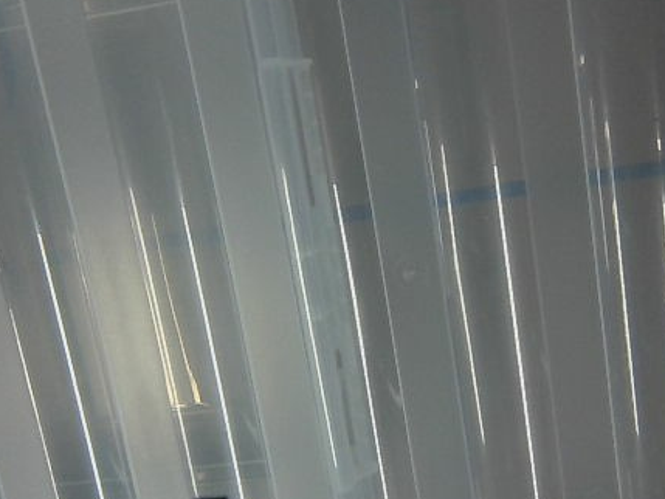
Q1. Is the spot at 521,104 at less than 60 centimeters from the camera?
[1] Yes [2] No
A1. 1

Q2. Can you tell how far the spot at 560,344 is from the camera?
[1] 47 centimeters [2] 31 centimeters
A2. 1

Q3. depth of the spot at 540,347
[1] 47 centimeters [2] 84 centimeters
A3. 1

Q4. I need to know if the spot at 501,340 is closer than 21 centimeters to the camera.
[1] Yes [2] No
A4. 2

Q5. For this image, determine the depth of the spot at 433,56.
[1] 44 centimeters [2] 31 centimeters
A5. 1

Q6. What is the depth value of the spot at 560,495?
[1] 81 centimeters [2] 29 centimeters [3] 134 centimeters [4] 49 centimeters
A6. 4

